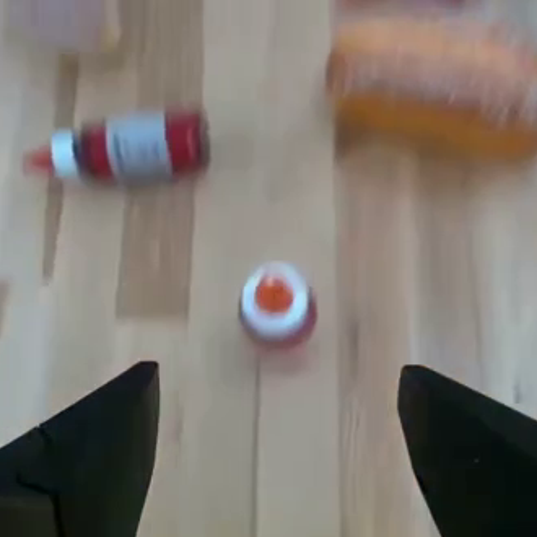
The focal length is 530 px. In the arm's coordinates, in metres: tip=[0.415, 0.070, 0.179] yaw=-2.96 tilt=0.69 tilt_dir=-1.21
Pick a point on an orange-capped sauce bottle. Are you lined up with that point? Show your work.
Orange-capped sauce bottle: at (275, 303)
Spot straight below the gripper: (301, 436)
Offset right in the image ≈ -0.006 m
Offset up in the image ≈ 0.046 m
Image right, in the arm's axes = (cos(yaw), sin(yaw)) = (cos(-2.96), sin(-2.96)) = (-0.984, -0.181)
Image up, in the arm's axes = (-sin(yaw), cos(yaw)) = (0.181, -0.984)
Move = offset right × image right + offset up × image up = -0.006 × (-0.984, -0.181) + 0.046 × (0.181, -0.984) = (0.014, -0.044) m
Goal = tip + move = (0.415, 0.070) + (0.014, -0.044) = (0.429, 0.026) m
Length of the move = √(0.014² + (-0.044)²) = 0.046 m
Lined up (within 0.02 m)? 0.046 ≥ 0.02, so no
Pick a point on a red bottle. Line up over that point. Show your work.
Red bottle: at (142, 147)
Spot straight below the gripper: (301, 436)
Offset right in the image ≈ -0.087 m
Offset up in the image ≈ 0.167 m
Image right, in the arm's axes = (cos(yaw), sin(yaw)) = (cos(-2.96), sin(-2.96)) = (-0.984, -0.181)
Image up, in the arm's axes = (-sin(yaw), cos(yaw)) = (0.181, -0.984)
Move = offset right × image right + offset up × image up = -0.087 × (-0.984, -0.181) + 0.167 × (0.181, -0.984) = (0.116, -0.149) m
Goal = tip + move = (0.415, 0.070) + (0.116, -0.149) = (0.531, -0.079) m
Length of the move = √(0.116² + (-0.149)²) = 0.189 m
Lined up to begin with (within 0.02 m)? 0.189 ≥ 0.02, so no
